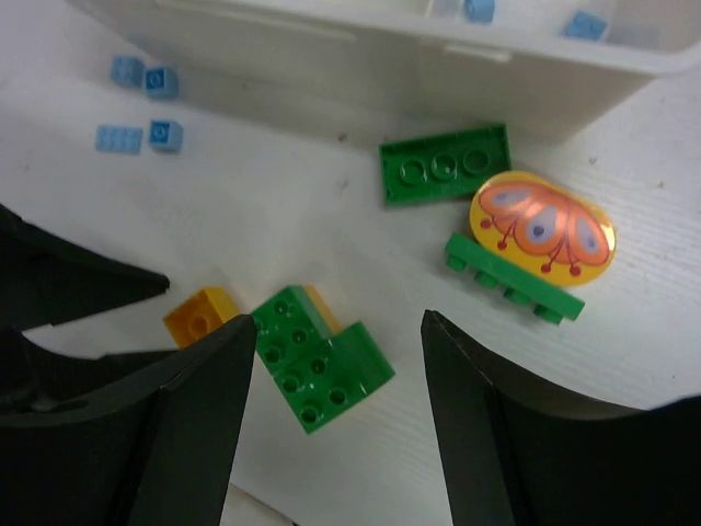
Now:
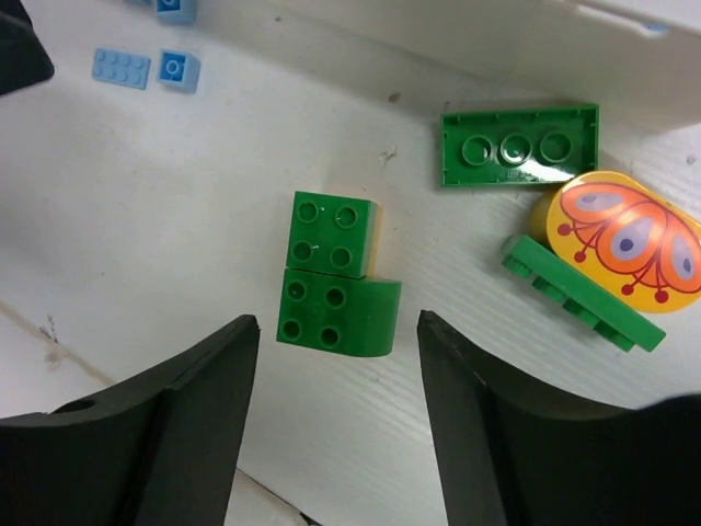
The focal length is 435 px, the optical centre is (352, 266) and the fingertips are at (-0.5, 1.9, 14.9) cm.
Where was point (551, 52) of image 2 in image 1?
[447, 83]
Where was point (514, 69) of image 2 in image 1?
[428, 103]
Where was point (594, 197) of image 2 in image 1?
[505, 194]
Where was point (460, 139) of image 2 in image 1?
[398, 164]
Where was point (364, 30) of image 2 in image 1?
[310, 86]
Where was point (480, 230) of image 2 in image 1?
[426, 239]
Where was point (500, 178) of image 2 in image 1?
[434, 192]
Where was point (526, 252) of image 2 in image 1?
[458, 247]
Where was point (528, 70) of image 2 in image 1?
[441, 102]
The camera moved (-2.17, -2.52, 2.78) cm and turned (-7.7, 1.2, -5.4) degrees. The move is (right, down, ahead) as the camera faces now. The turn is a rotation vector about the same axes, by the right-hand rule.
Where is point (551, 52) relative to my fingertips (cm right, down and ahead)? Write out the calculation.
Match in image 1: (447, 83)
Lens distortion: small
Corrected for the turn = (447, 83) rotated by (7.7, -1.2, 5.4) degrees = (464, 21)
Shift in x = 464 − 551 = -87 px
Pixels from centre = 464 − 352 = 112 px
Depth = (focal length × move right − pixels from centre × move ahead) ÷ shift = (435 × (-2.17) − 112 × 2.78) ÷ (-87) = (-943.95 − 311.36) ÷ (-87) = -1255.31 ÷ (-87) = 14.4 cm
Right of the camera = (x − centre x) × depth ÷ focal length = (551 − 352) × 14.4 ÷ 435 = 6.6 cm
Down from the camera = (y − centre y) × depth ÷ focal length = (52 − 266) × 14.4 ÷ 435 = -7.1 cm
Offset = (right, down, depth) − fingertips = (6.6, -7.1, 14.4) − (-0.5, 1.9, 14.9) = (7.1, -9.0, -0.5) cm
Between the fingers? no
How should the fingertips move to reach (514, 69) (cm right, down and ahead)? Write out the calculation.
Match in image 1: (428, 103)
Lens distortion: small
Corrected for the turn = (428, 103) rotated by (7.7, -1.2, 5.4) degrees = (442, 41)
Shift in x = 442 − 514 = -72 px
Pixels from centre = 442 − 352 = 90 px
Depth = (focal length × move right − pixels from centre × move ahead) ÷ shift = (435 × (-2.17) − 90 × 2.78) ÷ (-72) = (-943.95 − 250.2) ÷ (-72) = -1194.15 ÷ (-72) = 16.6 cm
Right of the camera = (x − centre x) × depth ÷ focal length = (514 − 352) × 16.6 ÷ 435 = 6.2 cm
Down from the camera = (y − centre y) × depth ÷ focal length = (69 − 266) × 16.6 ÷ 435 = -7.5 cm
Offset = (right, down, depth) − fingertips = (6.2, -7.5, 16.6) − (-0.5, 1.9, 14.9) = (6.7, -9.4, 1.7) cm
Between the fingers? no
